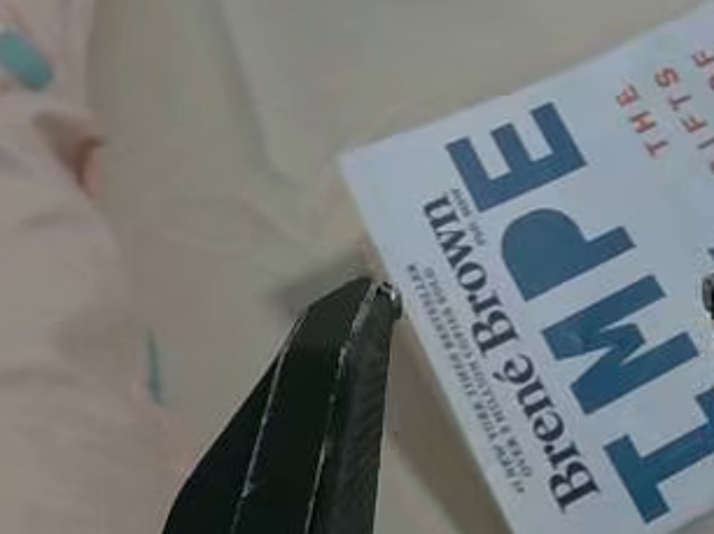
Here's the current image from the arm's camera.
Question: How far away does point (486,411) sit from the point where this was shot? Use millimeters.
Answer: 286

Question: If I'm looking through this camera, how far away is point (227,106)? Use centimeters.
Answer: 41.9

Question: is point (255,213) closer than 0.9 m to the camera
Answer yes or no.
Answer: yes

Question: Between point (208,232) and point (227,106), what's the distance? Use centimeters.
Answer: 7.4

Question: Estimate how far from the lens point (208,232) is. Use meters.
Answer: 0.373

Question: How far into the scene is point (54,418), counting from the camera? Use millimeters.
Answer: 256

